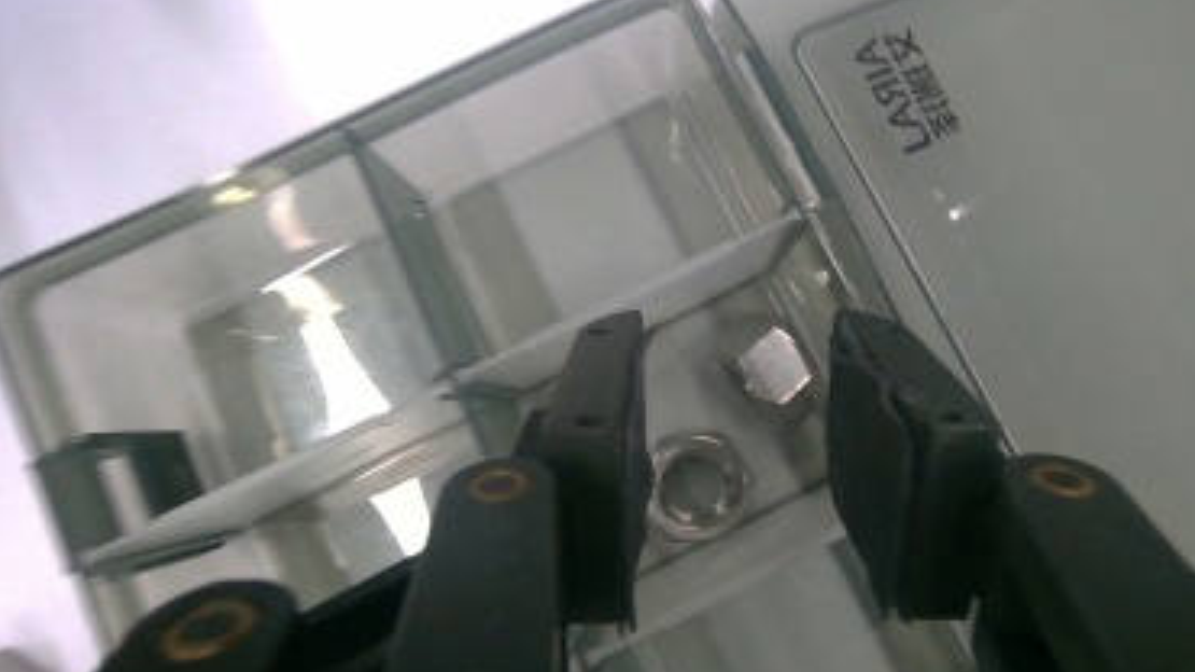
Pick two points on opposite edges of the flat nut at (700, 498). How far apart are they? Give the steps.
True size ≈ 2.2 cm
Edges: (700, 434), (700, 541)
Size in pixels = 541 - 434 = 107 px
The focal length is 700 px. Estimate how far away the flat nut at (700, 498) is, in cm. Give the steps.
Depth = focal length × true size / size in pixels = 700 × 2.2 / 107 = 14.4 cm
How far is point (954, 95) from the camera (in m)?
0.148
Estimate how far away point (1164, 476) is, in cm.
15.0
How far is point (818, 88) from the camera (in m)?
0.143
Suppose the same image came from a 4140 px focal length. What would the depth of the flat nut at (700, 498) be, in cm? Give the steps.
Depth = focal length × true size / size in pixels = 4140 × 2.2 / 107 = 85.1 cm
